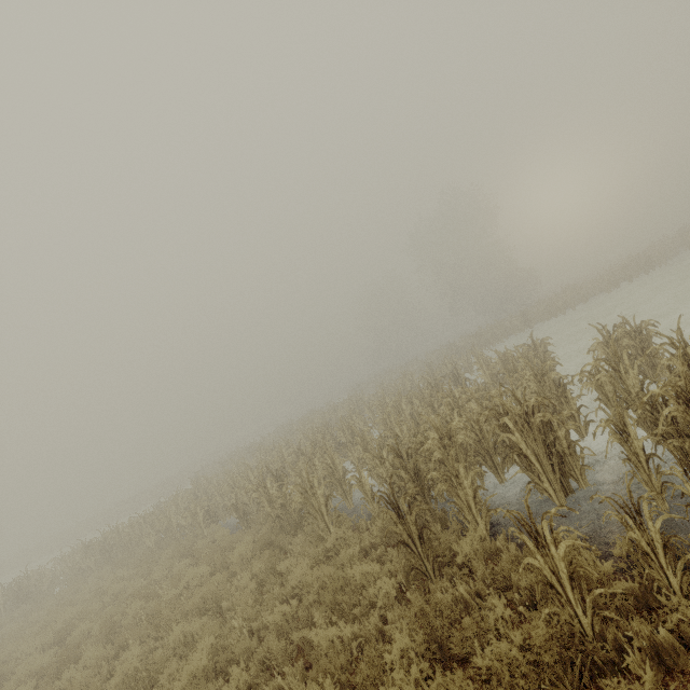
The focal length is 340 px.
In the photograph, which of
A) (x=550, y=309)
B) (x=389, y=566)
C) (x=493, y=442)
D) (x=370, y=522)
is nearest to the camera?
(x=389, y=566)

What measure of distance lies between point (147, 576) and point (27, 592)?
32.5 feet

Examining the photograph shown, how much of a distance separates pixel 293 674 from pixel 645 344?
399 inches

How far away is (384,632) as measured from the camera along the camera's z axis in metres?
4.73

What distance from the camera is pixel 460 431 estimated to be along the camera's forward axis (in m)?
7.11

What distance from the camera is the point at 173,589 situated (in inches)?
356

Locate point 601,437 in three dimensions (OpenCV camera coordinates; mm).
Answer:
(5535, 1992, 7457)

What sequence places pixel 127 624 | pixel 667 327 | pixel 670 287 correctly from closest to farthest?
pixel 127 624, pixel 667 327, pixel 670 287

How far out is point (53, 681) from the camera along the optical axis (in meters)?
7.94

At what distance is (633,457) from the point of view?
471 cm

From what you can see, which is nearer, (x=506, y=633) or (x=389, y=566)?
(x=506, y=633)

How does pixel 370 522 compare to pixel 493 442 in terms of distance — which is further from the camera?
pixel 370 522

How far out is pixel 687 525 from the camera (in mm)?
4301

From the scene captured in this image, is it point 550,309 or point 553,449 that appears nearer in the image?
point 553,449

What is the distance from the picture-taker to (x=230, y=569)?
30.2 feet

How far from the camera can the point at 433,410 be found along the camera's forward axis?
1118 cm

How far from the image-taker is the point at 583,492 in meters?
5.89

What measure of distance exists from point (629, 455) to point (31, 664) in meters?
14.5
